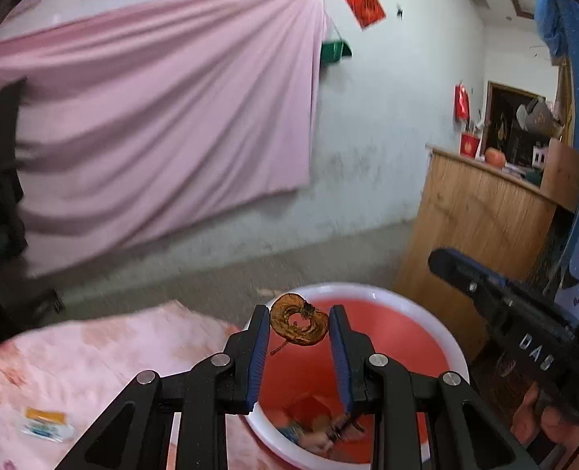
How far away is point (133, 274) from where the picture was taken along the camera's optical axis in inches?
36.57

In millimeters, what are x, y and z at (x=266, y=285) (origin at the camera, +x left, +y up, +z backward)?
(101, -224, -1092)

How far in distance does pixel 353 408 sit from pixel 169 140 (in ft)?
3.08

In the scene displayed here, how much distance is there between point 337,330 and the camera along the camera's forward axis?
0.322 feet

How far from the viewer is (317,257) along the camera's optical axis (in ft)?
4.39

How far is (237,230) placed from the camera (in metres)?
1.15

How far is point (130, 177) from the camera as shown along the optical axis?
73.6 cm

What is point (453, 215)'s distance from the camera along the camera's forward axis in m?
0.56

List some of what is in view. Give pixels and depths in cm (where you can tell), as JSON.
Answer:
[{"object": "wooden cabinet", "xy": [477, 228], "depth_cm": 50.7}, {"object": "bin", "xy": [453, 353], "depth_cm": 23.1}, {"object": "cloth-covered counter", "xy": [91, 365]}]

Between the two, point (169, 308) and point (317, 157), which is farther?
point (317, 157)

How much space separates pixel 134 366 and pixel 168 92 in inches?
33.37

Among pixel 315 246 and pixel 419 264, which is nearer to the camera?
pixel 419 264

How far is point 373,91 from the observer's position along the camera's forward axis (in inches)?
48.39

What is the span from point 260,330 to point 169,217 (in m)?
0.91

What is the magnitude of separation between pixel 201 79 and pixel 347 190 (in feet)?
3.31

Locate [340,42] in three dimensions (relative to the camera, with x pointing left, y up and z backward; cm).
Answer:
(-21.5, 85.2, -83.2)

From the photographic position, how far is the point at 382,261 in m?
1.38
